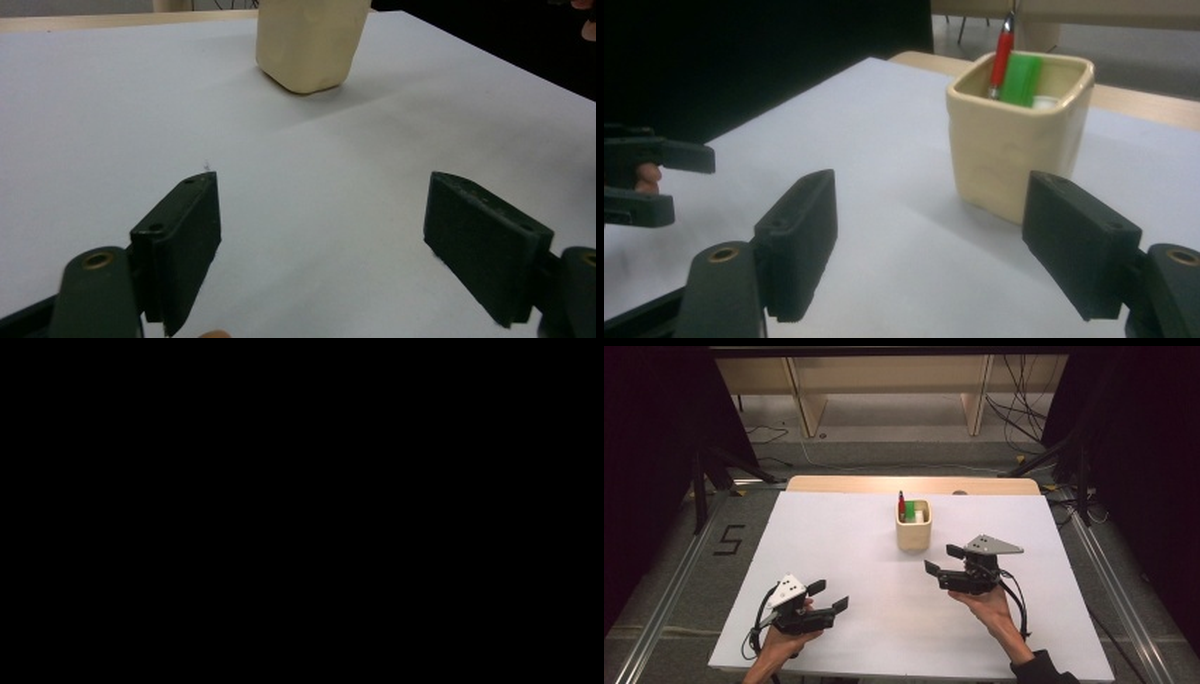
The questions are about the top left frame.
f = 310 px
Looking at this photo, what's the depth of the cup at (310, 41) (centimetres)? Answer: 26.4
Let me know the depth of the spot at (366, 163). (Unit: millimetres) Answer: 253
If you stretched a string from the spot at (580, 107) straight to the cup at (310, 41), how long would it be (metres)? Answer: 0.416
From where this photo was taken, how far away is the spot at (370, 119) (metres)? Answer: 0.304
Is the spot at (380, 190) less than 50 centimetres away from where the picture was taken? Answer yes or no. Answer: Yes.
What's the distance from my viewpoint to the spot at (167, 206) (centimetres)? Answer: 7.6
